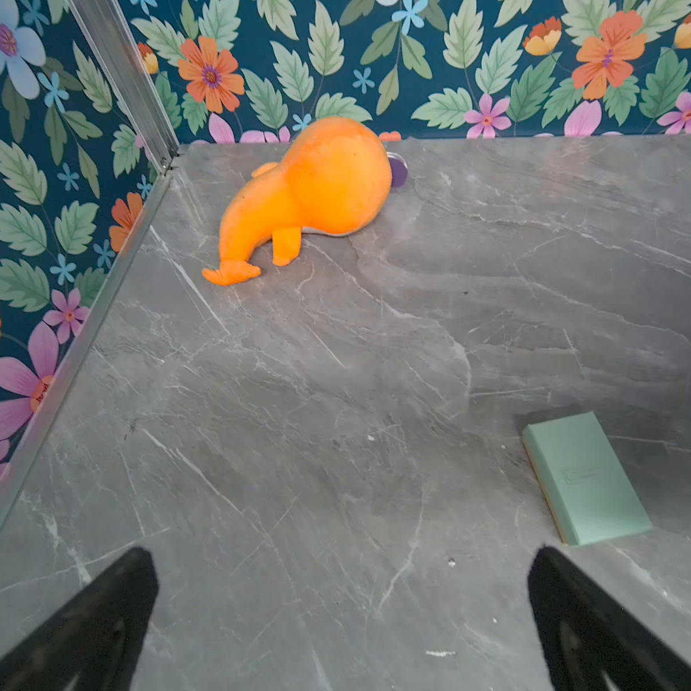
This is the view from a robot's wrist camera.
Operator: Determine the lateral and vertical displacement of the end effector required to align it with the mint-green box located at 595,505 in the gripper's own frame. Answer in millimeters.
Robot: right 174 / down 129
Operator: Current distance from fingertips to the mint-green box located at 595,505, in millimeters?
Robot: 255
